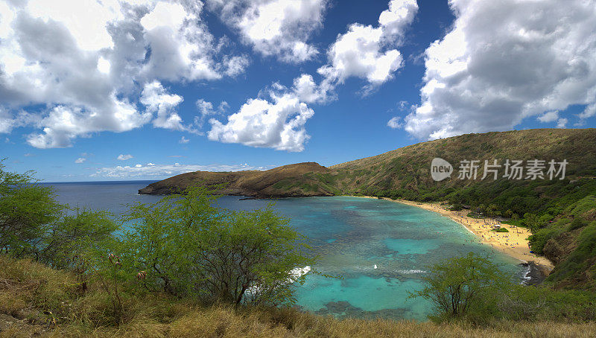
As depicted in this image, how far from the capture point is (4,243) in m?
16.3

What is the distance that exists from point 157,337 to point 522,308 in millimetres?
21992

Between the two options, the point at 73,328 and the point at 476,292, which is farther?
the point at 476,292

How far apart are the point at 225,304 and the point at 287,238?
16.6 feet

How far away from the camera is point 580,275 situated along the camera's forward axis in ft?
79.0

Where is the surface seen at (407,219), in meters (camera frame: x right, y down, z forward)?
(37.66, 17.24, 76.88)

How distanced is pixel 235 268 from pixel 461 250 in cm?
4735

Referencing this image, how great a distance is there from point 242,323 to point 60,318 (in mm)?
6218

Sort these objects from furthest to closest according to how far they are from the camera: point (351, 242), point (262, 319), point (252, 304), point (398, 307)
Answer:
point (351, 242) > point (398, 307) > point (252, 304) > point (262, 319)

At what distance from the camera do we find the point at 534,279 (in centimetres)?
3058

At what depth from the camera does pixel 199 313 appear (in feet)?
32.0

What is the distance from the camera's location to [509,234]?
175 ft

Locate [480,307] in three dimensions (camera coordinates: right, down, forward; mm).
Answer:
(14474, 10937, 17750)

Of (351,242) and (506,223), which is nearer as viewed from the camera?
(351,242)

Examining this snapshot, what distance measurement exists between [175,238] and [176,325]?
5706mm

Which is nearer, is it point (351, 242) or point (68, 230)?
point (68, 230)

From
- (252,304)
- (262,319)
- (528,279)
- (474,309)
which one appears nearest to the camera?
(262,319)

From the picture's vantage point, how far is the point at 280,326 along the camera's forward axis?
33.8ft

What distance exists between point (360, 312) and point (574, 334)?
1868cm

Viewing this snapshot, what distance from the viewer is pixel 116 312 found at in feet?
27.6

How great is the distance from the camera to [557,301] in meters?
16.5

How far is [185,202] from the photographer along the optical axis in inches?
564

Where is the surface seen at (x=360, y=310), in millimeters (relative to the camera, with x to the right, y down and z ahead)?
(7099, 16195, 25594)
